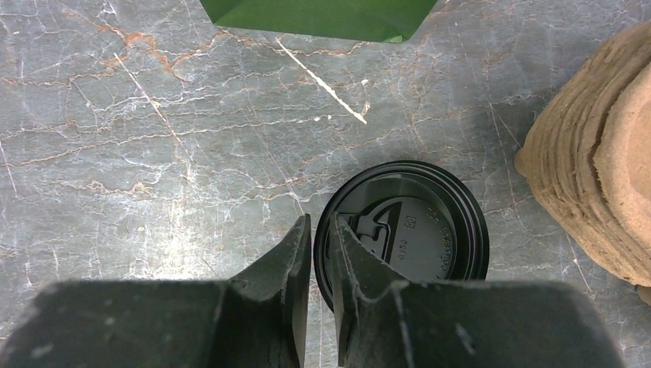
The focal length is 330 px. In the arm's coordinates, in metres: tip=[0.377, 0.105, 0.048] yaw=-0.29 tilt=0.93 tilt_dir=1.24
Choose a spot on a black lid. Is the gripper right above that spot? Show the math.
Black lid: pixel (408, 206)
Where the gripper would land: (318, 219)
Gap right in the image ≈ 0.047 m
Gap up in the image ≈ 0.007 m
Image right, in the arm's axes = (cos(yaw), sin(yaw)) = (cos(-0.29), sin(-0.29)) = (0.958, -0.286)
Image up, in the arm's axes = (-sin(yaw), cos(yaw)) = (0.286, 0.958)
Move = gap right · image right + gap up · image up = 0.047 · (0.958, -0.286) + 0.007 · (0.286, 0.958) = (0.047, -0.007) m
Target = tip + move = (0.377, 0.105) + (0.047, -0.007) = (0.424, 0.098) m
Length of the move = √(0.047² + (-0.007)²) = 0.048 m
Lined up (within 0.02 m)? 0.048 ≥ 0.02, so no
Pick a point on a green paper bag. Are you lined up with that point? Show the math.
Green paper bag: pixel (383, 21)
Where the gripper would land: (318, 219)
Gap right in the image ≈ 0.032 m
Gap up in the image ≈ 0.100 m
Image right, in the arm's axes = (cos(yaw), sin(yaw)) = (cos(-0.29), sin(-0.29)) = (0.958, -0.286)
Image up, in the arm's axes = (-sin(yaw), cos(yaw)) = (0.286, 0.958)
Move = gap right · image right + gap up · image up = 0.032 · (0.958, -0.286) + 0.100 · (0.286, 0.958) = (0.059, 0.087) m
Target = tip + move = (0.377, 0.105) + (0.059, 0.087) = (0.436, 0.192) m
Length of the move = √(0.059² + 0.087²) = 0.105 m
Lined up (within 0.02 m)? 0.105 ≥ 0.02, so no
